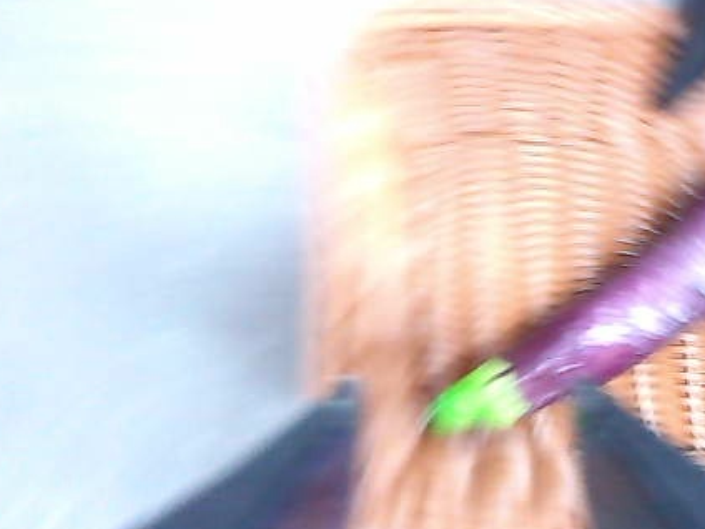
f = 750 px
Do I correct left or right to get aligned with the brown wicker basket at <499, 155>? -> That's right.
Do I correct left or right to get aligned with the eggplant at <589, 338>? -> That's right.
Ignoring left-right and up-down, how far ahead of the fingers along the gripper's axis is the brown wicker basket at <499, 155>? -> Approx. 184 millimeters.
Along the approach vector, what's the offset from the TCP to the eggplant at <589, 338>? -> Around 122 millimeters forward.
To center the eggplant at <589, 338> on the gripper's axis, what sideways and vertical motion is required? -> You'd move 43 millimeters right and 50 millimeters down.
